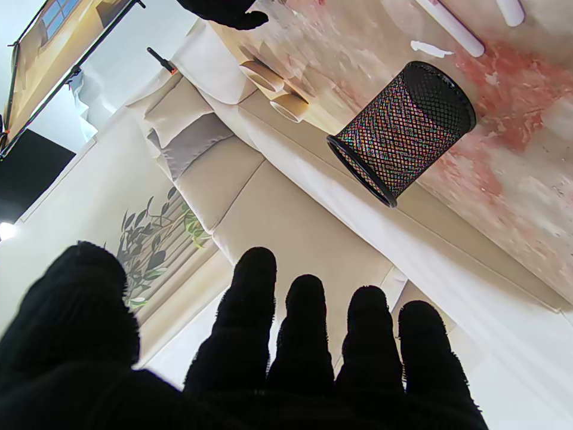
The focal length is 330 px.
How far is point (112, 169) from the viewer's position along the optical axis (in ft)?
3.275

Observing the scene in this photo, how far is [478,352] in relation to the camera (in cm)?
44.6

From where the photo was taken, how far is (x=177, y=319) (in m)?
0.672

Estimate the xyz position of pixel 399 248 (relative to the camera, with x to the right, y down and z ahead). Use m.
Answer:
(0.190, 0.057, 0.548)

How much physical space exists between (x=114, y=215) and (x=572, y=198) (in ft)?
3.139

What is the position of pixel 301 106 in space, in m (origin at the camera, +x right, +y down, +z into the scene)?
(0.035, -0.260, 0.790)

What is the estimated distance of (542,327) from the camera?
433mm

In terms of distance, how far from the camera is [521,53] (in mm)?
184

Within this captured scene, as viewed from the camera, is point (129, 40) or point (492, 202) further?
point (129, 40)

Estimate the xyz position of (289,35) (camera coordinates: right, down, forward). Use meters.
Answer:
(0.004, -0.266, 0.488)

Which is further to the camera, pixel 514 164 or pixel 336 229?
pixel 336 229

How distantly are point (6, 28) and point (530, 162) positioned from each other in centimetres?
418.7

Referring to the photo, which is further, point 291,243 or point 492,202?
point 291,243

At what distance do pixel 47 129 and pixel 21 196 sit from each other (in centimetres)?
79.2

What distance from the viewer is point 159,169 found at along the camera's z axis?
0.918 m

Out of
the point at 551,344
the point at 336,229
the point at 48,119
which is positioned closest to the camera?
the point at 551,344

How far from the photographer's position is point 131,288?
76.1 centimetres

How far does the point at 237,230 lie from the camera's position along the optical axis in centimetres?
70.6

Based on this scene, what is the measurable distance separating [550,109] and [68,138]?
4.351 meters

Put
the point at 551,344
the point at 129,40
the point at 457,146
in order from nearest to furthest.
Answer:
1. the point at 457,146
2. the point at 551,344
3. the point at 129,40

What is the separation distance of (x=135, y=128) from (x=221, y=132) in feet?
1.216

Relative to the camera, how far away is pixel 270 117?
0.822 m

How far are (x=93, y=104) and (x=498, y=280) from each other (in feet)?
9.591
